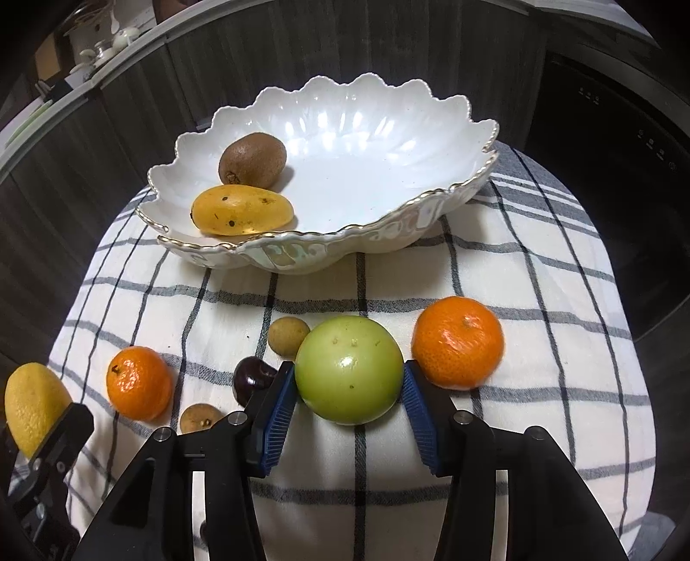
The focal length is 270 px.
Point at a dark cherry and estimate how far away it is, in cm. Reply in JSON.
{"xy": [255, 374], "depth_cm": 11.8}
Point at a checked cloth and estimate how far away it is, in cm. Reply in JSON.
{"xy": [346, 493], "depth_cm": 10.4}
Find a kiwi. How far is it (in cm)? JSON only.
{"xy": [255, 160], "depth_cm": 18.4}
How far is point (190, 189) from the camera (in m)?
0.20
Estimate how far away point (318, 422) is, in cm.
12.5
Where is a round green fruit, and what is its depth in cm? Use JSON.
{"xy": [348, 365], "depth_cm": 9.1}
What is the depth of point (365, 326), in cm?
10.2
